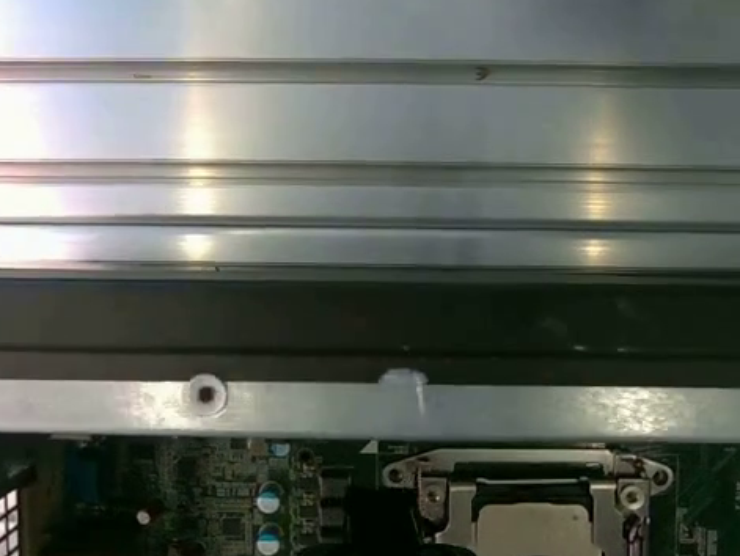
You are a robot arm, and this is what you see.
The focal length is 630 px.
Prompt: distance camera point [239, 528]
Response: 0.222 metres

Prompt: distance camera point [534, 536]
Response: 0.218 metres

Prompt: distance camera point [269, 154]
Response: 0.246 metres

Prompt: distance camera point [523, 272]
Response: 0.252 metres

